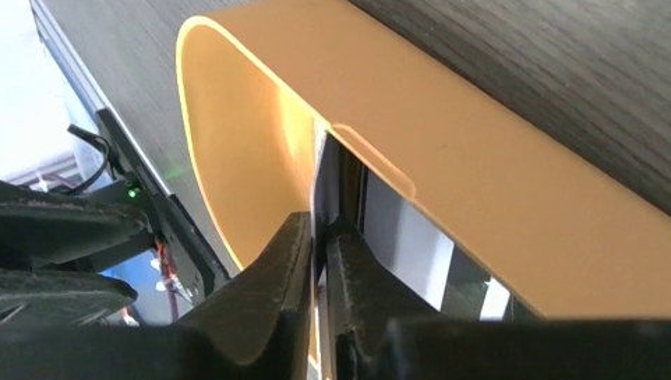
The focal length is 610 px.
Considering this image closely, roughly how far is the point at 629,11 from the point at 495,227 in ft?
0.152

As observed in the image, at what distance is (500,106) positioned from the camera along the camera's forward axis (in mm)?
135

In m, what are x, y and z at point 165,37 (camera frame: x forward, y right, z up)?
(0.322, -0.092, 0.083)

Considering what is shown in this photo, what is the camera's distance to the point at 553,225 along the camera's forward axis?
10.9cm

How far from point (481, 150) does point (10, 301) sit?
0.546 ft

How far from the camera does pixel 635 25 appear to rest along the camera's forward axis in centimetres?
10.8

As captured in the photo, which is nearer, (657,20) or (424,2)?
(657,20)

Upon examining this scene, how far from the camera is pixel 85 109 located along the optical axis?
61.4cm

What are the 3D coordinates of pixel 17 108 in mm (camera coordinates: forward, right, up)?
(713, -383, 98)

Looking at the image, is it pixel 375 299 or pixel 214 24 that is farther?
pixel 214 24

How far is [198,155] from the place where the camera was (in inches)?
8.38

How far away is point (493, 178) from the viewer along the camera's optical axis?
11.6 centimetres

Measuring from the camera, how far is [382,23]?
0.167 metres

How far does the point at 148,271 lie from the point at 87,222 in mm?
335

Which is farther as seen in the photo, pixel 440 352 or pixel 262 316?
pixel 262 316

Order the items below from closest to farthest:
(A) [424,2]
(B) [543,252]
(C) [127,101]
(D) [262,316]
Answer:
(D) [262,316], (B) [543,252], (A) [424,2], (C) [127,101]

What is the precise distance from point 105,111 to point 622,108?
483mm

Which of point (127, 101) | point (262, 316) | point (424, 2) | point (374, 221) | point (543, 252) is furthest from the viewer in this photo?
point (127, 101)

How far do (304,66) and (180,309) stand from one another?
1.492 feet

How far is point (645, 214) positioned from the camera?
0.115 m

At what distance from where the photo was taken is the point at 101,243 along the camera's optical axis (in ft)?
0.761

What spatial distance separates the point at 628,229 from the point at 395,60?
6.4 centimetres

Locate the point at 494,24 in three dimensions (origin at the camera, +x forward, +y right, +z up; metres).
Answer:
(0.135, 0.036, 0.037)
